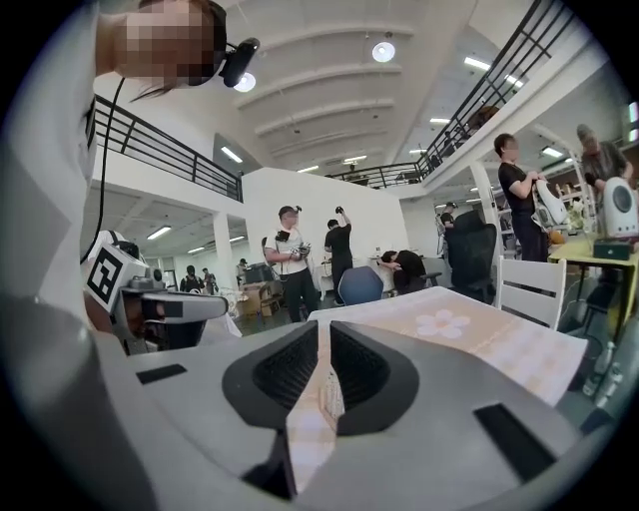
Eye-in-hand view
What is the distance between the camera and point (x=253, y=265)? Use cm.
Roughly 312.3 centimeters from the viewpoint.

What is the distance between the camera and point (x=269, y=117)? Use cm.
Roughly 421.3 centimeters from the viewpoint.

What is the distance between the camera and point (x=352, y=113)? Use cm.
Roughly 441.2 centimeters from the viewpoint.

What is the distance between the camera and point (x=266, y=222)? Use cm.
Roughly 374.0 centimeters from the viewpoint.

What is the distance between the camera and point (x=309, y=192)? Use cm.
Roughly 346.9 centimeters from the viewpoint.

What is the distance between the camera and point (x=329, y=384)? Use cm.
Roughly 27.2 centimeters from the viewpoint.

